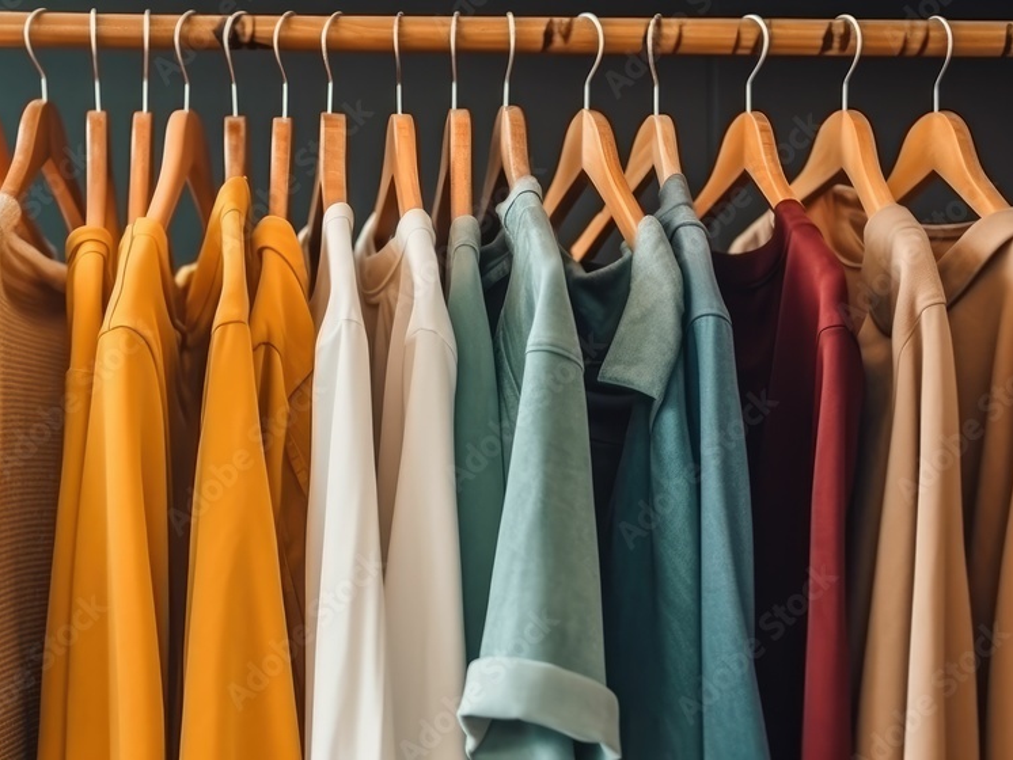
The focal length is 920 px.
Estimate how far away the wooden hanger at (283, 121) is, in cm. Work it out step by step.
Edges: (284, 13), (279, 217)
Physical size ≈ 18.1 cm
Apparent size = √((284 − 279)² + (217 − 13)²) = 204 px
Depth = focal length × physical size / apparent size = 920 × 18.1 / 204 = 81.6 cm
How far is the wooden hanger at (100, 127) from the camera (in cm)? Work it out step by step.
Edges: (96, 11), (96, 226)
Physical size ≈ 19.4 cm
Apparent size = 226 − 11 = 215 px
Depth = focal length × physical size / apparent size = 920 × 19.4 / 215 = 83.0 cm
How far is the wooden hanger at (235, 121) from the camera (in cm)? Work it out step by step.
Edges: (234, 12), (236, 177)
Physical size ≈ 15.2 cm
Apparent size = √((236 − 234)² + (177 − 12)²) = 165 px
Depth = focal length × physical size / apparent size = 920 × 15.2 / 165 = 84.8 cm
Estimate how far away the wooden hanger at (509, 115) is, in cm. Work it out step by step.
Edges: (511, 12), (480, 222)
Physical size ≈ 19.2 cm
Apparent size = √((511 − 480)² + (222 − 12)²) = 212 px
Depth = focal length × physical size / apparent size = 920 × 19.2 / 212 = 83.3 cm
